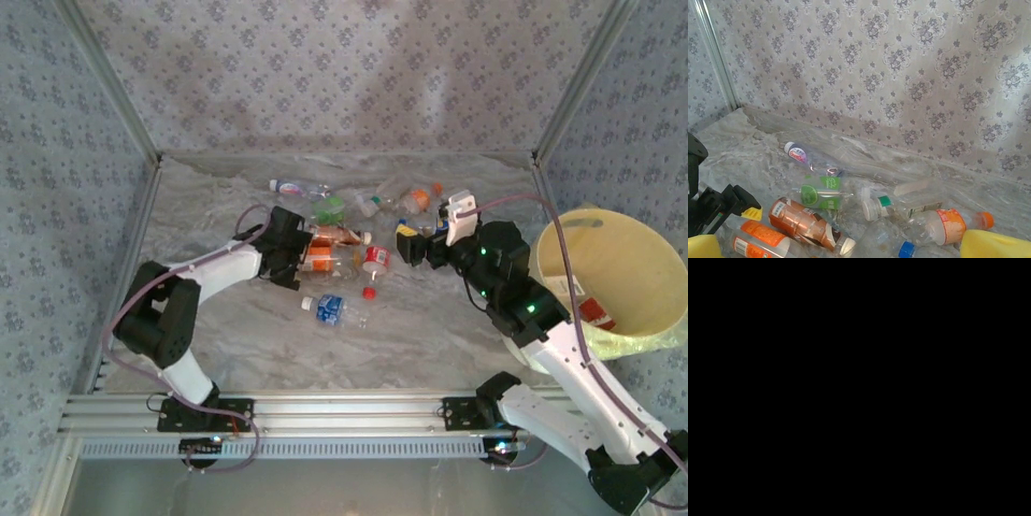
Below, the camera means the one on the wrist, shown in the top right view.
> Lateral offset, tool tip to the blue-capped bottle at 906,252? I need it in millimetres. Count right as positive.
109
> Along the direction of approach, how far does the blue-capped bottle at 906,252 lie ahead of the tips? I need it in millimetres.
213
